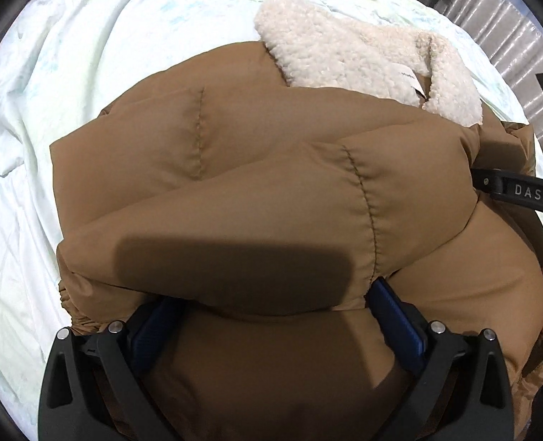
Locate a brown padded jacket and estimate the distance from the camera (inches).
261,192, 3.0 inches
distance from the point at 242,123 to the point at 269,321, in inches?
3.8 inches
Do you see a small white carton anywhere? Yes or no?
no
